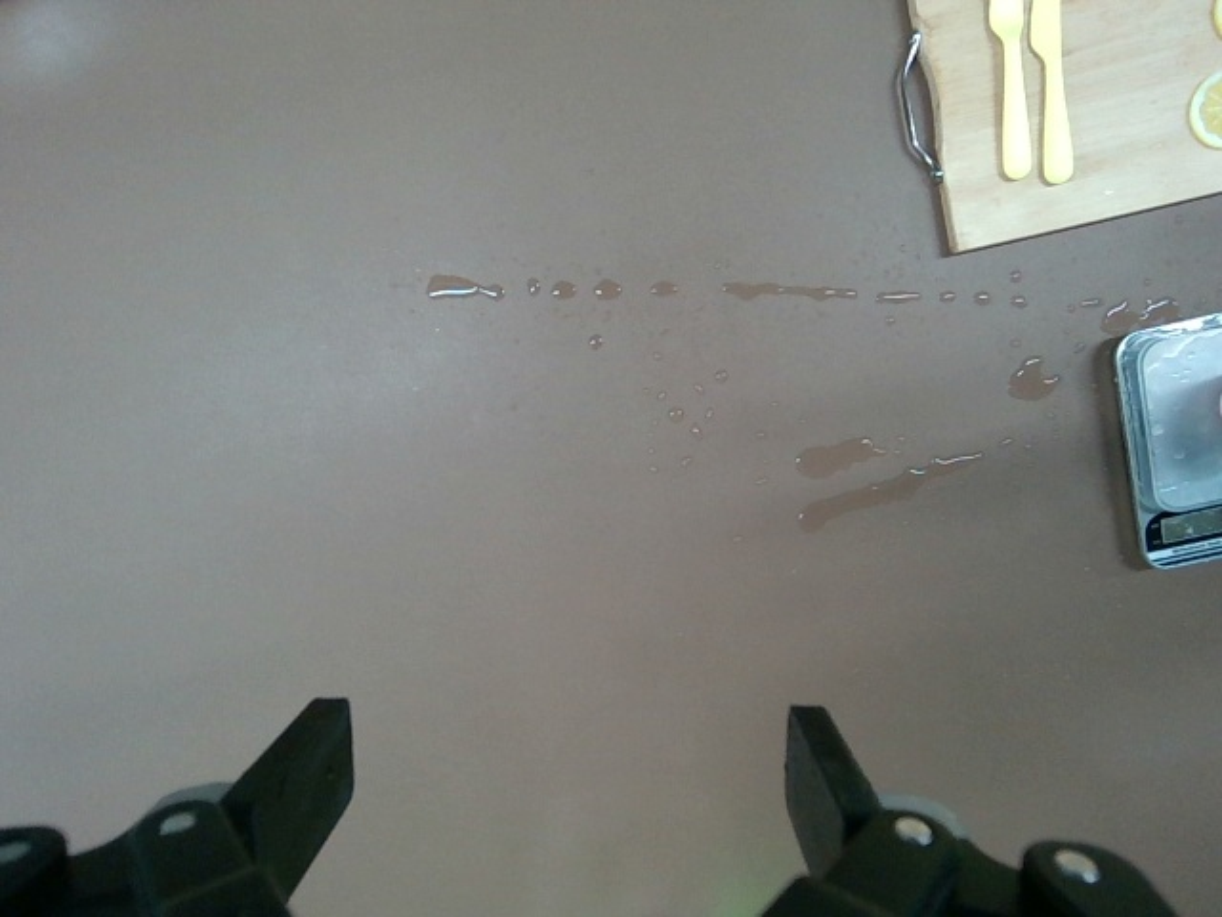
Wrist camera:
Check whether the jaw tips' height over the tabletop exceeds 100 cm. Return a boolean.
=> false
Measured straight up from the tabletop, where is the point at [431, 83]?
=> 0.0 cm
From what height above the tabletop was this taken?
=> 63.2 cm
